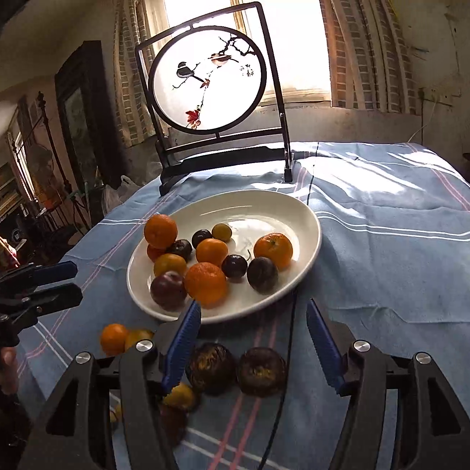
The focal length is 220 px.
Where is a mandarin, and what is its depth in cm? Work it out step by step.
Location: (205, 283)
Edge pixels: (194, 264), (217, 302)
Size in pixels = √((217 − 194)² + (302 − 264)²) = 44 px
Actual size ≈ 4.4 cm
Distance from the camera = focal length × actual size / size in pixels = 220 × 4.4 / 44 = 22.0 cm
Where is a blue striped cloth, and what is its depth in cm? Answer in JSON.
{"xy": [418, 265], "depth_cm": 21.5}
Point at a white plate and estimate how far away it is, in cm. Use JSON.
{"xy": [253, 214], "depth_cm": 34.9}
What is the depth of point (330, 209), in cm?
33.0
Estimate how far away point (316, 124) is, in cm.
102.6
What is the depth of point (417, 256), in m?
0.226
